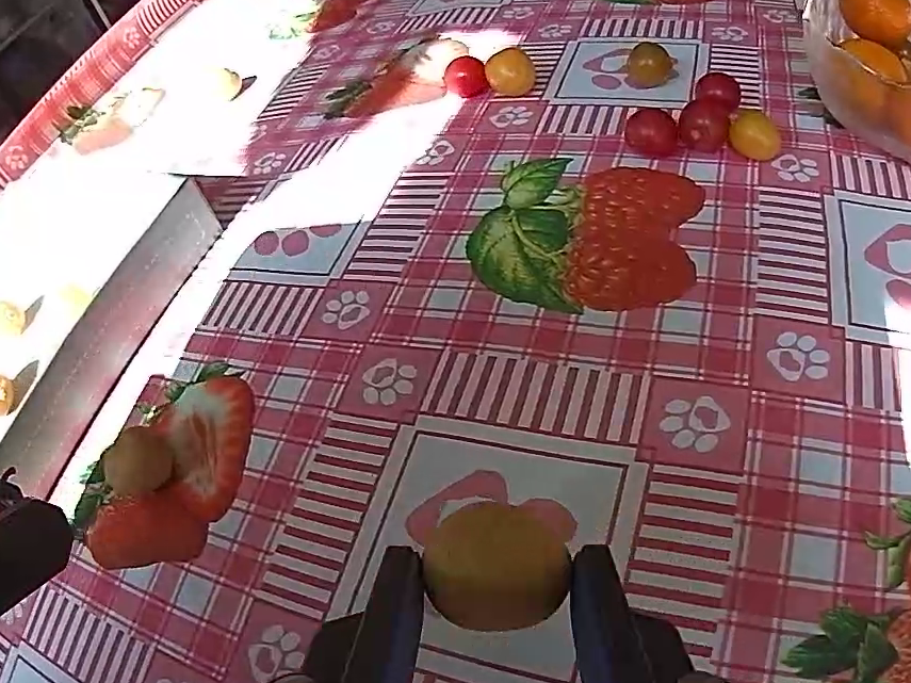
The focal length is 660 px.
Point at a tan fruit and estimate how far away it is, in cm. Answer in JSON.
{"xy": [494, 567], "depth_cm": 11.2}
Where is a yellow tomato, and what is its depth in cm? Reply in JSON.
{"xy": [754, 134], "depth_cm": 21.9}
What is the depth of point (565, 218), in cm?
23.3
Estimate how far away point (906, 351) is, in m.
0.172
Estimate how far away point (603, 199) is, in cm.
23.5
